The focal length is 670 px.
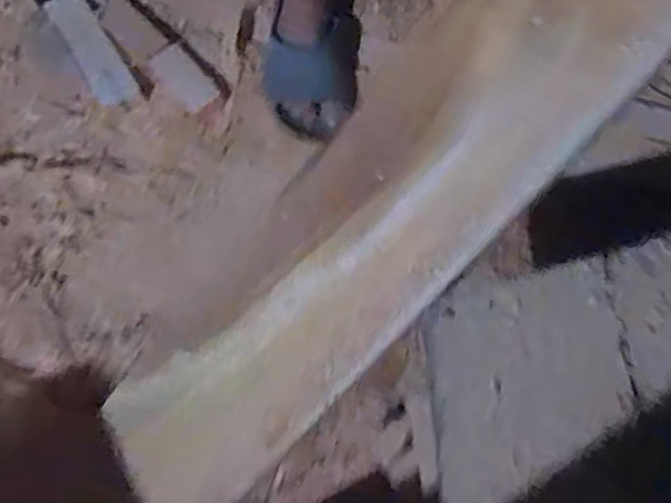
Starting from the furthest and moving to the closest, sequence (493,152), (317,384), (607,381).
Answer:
1. (317,384)
2. (493,152)
3. (607,381)

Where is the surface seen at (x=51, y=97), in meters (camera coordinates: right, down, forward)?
(-0.373, -0.207, 0.927)

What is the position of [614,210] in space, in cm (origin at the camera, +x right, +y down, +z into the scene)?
(34.4, -4.9, 78.6)

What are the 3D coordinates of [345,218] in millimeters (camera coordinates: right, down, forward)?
(11, -31, 628)

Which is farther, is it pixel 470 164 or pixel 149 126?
pixel 149 126

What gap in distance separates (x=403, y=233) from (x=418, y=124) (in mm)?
100

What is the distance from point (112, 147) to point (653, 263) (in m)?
0.694

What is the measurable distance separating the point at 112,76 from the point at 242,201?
259 mm

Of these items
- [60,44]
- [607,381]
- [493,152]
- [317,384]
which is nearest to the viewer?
[607,381]

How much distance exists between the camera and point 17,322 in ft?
2.832

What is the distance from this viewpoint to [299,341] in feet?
2.159

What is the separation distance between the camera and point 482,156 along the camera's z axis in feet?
1.854

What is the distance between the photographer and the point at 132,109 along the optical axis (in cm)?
92.2

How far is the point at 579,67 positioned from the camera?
0.519 metres

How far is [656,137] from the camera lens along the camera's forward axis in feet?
2.630

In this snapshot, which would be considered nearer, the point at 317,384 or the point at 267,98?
the point at 317,384

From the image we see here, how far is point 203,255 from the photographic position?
0.863 meters

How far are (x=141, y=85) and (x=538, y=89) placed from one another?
587 millimetres

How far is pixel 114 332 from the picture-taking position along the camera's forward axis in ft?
2.775

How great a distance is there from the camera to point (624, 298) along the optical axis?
1.659 feet

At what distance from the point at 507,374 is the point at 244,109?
21.21 inches

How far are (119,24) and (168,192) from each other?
26.3 cm
